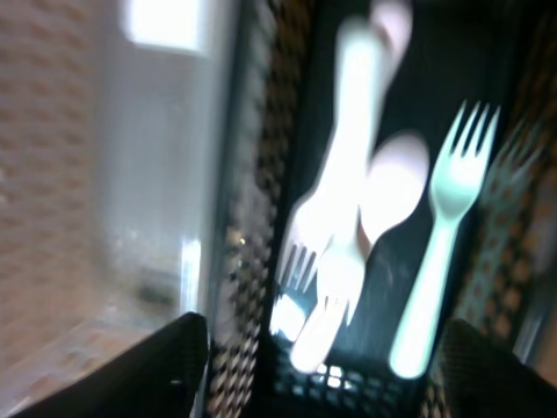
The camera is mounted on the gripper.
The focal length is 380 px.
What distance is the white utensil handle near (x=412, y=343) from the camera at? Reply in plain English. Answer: It's 224 mm away.
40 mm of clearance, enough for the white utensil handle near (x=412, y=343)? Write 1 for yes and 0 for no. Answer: 1
